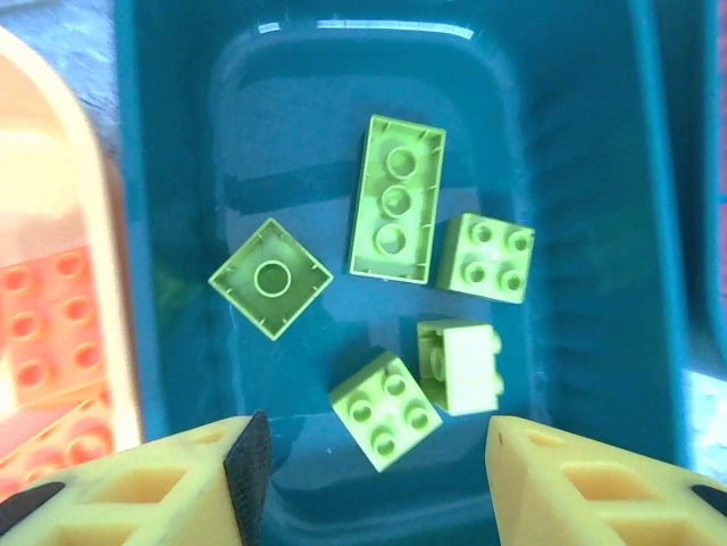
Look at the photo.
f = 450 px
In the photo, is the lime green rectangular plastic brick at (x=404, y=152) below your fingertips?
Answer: No
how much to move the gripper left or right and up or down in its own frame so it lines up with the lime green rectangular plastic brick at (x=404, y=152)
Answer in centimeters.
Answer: Right 1.2 cm, up 3.8 cm
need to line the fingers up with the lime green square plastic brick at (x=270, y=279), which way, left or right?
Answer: Left
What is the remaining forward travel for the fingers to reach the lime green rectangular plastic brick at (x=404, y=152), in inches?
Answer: Approx. 4.5 in
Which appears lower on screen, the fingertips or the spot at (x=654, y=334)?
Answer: The fingertips
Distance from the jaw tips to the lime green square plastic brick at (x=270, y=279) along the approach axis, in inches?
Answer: Approx. 3.2 in
